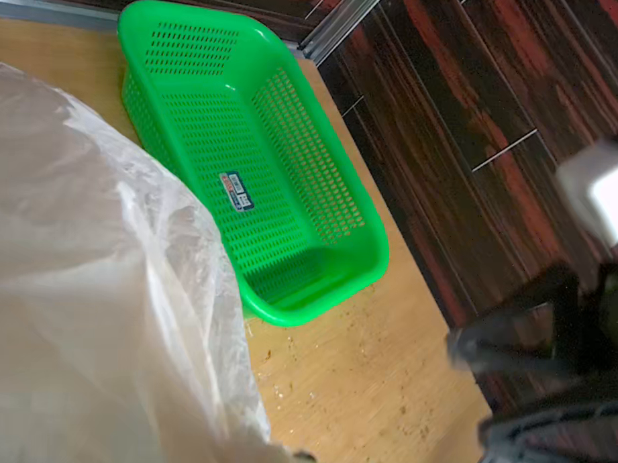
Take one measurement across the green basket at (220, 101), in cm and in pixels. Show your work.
Physical size ≈ 37.0 cm
Edge pixels: (161, 2), (336, 304)
Apparent size = sqrt((336 - 161)^2 + (304 - 2)^2) = 349 px
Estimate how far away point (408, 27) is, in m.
0.775
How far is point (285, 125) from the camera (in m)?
0.656
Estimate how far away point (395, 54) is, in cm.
79.9
